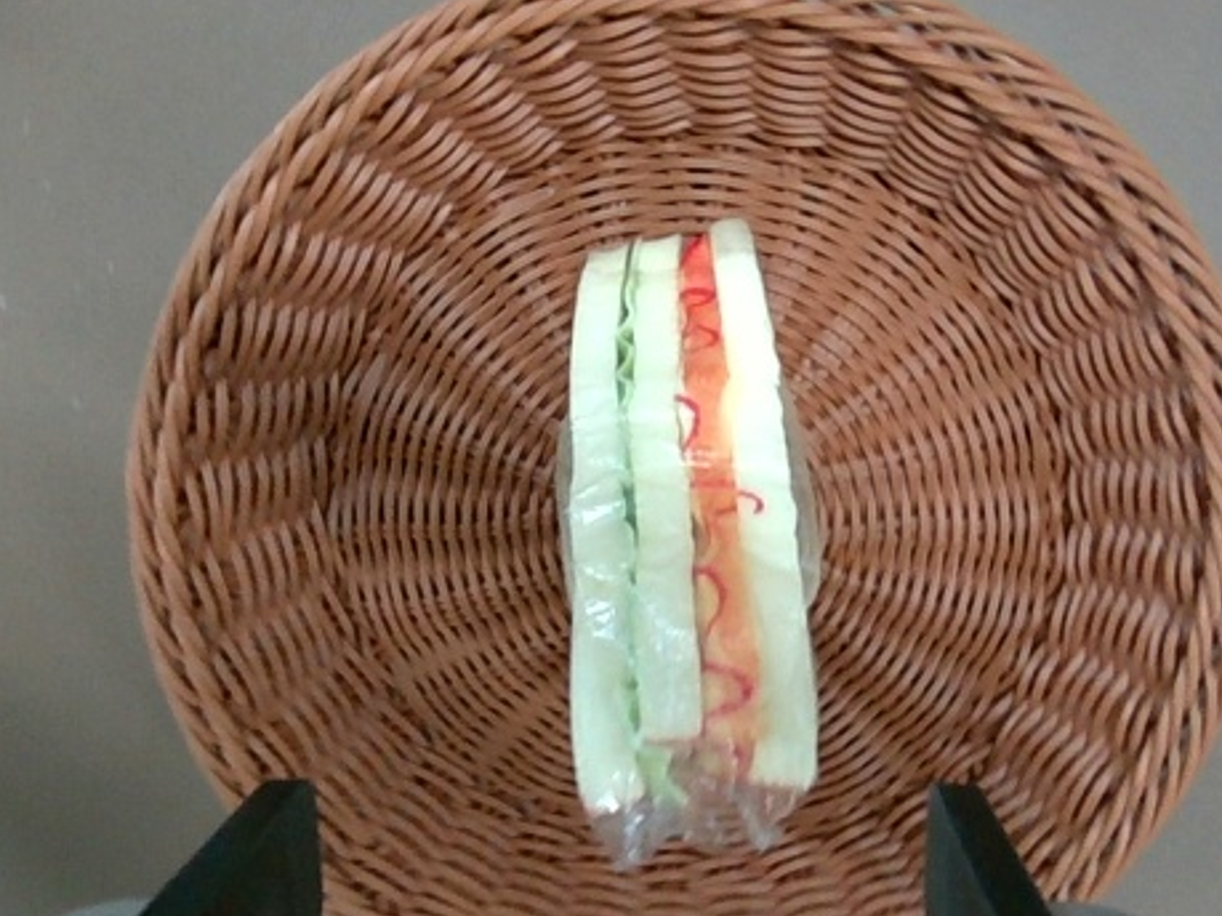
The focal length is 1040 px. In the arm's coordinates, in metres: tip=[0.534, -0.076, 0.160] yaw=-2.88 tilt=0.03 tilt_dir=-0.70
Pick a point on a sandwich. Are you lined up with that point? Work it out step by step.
Sandwich: at (688, 536)
Going straight down, the gripper lands at: (646, 718)
Offset right in the picture ≈ 0.008 m
Offset up in the picture ≈ 0.030 m
Picture right, in the arm's axes = (cos(yaw), sin(yaw)) = (cos(-2.88), sin(-2.88)) = (-0.966, -0.259)
Picture up, in the arm's axes = (-sin(yaw), cos(yaw)) = (0.259, -0.966)
Move = offset right * picture right + offset up * picture up = 0.008 * (-0.966, -0.259) + 0.030 * (0.259, -0.966) = (0.000, -0.031) m
New position = tip + move = (0.534, -0.076) + (0.000, -0.031) = (0.534, -0.107) m
Length of the move = sqrt(0.000^2 + (-0.031)^2) = 0.031 m
Lined up (within 0.02 m)? 0.031 >= 0.02, so no
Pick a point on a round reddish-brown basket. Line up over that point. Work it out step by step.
Round reddish-brown basket: at (382, 217)
Going straight down, the gripper lands at: (646, 718)
Offset right in the picture ≈ -0.076 m
Offset up in the picture ≈ 0.104 m
Picture right, in the arm's axes = (cos(yaw), sin(yaw)) = (cos(-2.88), sin(-2.88)) = (-0.966, -0.259)
Picture up, in the arm's axes = (-sin(yaw), cos(yaw)) = (0.259, -0.966)
Move = offset right * picture right + offset up * picture up = -0.076 * (-0.966, -0.259) + 0.104 * (0.259, -0.966) = (0.100, -0.081) m
New position = tip + move = (0.534, -0.076) + (0.100, -0.081) = (0.634, -0.157) m
Length of the move = sqrt(0.100^2 + (-0.081)^2) = 0.129 m
Already lined up (within 0.02 m)? 0.129 >= 0.02, so no
